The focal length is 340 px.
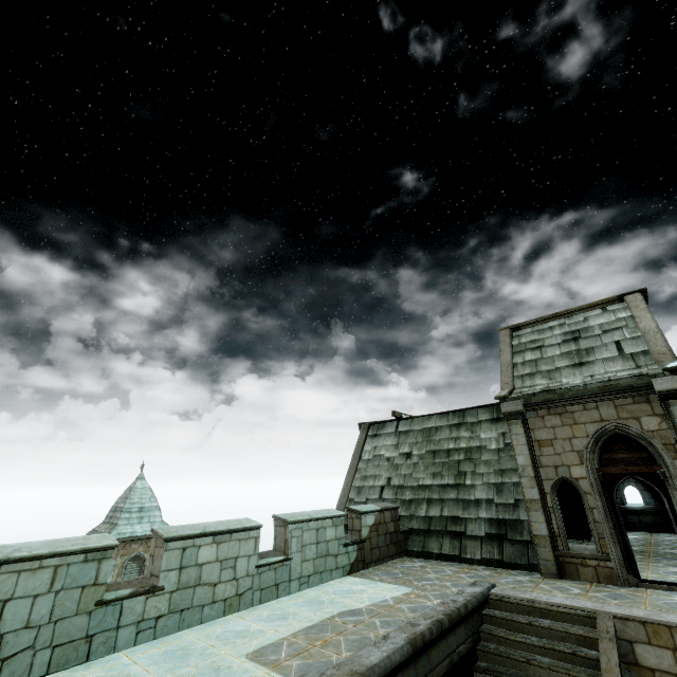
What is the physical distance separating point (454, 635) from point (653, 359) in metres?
8.83

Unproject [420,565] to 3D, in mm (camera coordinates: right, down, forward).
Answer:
(2651, 7337, 10945)

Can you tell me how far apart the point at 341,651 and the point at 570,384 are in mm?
8916

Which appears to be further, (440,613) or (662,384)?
(662,384)

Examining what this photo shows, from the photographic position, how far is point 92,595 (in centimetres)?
571

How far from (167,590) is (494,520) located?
32.6ft

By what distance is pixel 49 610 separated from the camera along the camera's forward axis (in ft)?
17.3

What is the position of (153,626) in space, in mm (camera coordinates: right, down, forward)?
(-3391, 5296, 6219)

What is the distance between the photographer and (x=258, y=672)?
197 inches

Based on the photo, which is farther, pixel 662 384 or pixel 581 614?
pixel 662 384

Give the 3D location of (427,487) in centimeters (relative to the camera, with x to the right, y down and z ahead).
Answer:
(366, 609, 1388)

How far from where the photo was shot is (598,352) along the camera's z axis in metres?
10.7

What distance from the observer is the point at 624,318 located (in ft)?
36.3

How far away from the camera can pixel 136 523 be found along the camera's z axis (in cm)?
3183

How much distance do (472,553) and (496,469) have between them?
10.2 feet

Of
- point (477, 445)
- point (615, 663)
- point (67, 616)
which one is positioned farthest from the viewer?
point (477, 445)

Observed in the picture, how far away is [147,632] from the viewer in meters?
6.12

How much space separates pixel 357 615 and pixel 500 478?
7.71 metres

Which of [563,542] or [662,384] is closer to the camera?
[662,384]

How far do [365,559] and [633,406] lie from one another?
8.90 m

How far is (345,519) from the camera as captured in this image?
15.1m

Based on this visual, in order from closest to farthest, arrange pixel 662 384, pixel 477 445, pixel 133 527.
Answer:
pixel 662 384
pixel 477 445
pixel 133 527

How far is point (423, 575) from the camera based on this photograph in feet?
31.9
